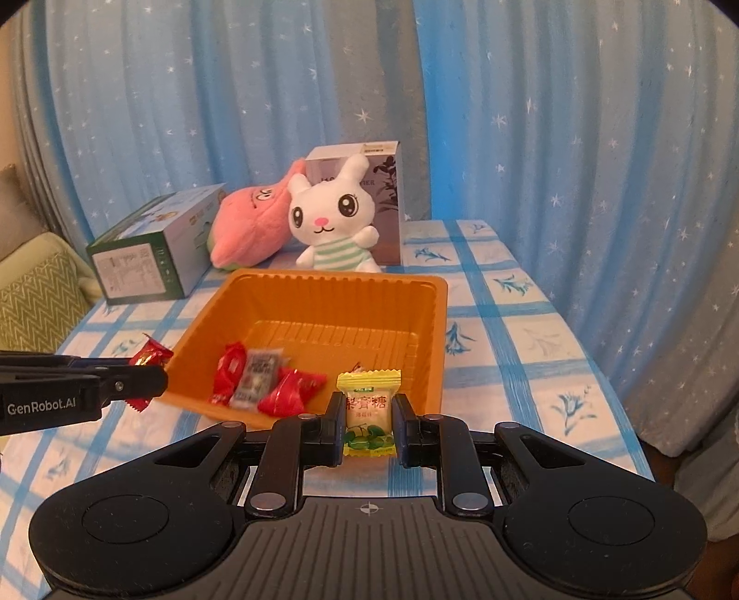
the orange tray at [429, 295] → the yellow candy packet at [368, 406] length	0.251m
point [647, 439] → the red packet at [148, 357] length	1.432m
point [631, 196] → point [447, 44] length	0.473m
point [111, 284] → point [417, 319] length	0.538m
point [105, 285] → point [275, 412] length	0.472m
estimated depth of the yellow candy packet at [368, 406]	0.139m
